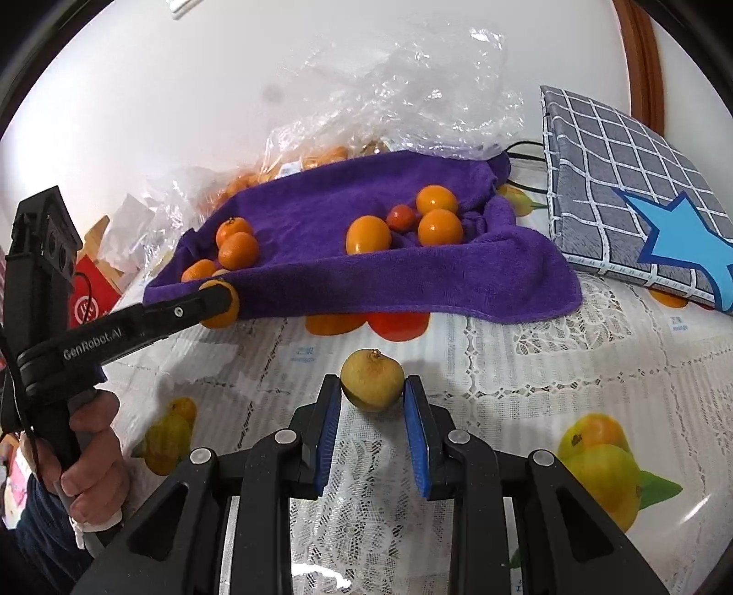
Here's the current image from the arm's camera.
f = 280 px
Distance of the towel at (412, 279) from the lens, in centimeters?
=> 15.5 centimeters.
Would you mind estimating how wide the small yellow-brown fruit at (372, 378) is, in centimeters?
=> Approximately 2.7 centimeters.
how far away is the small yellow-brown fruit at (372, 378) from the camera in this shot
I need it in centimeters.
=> It's about 11.1 centimeters away.
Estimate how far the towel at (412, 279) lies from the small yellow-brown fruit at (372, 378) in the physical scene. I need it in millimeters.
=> It's about 66 millimeters.
